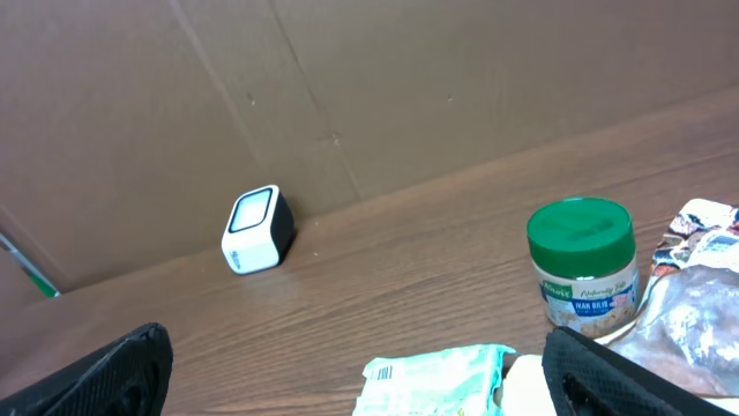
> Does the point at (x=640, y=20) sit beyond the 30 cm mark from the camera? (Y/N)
Y
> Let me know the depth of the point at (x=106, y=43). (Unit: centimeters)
around 59.1 cm
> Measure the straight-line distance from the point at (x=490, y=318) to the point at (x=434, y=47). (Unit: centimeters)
around 37.9 cm
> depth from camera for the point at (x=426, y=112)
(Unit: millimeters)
around 573 mm
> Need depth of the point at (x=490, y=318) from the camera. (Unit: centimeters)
around 32.5 cm
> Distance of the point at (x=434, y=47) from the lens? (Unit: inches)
around 20.7 in
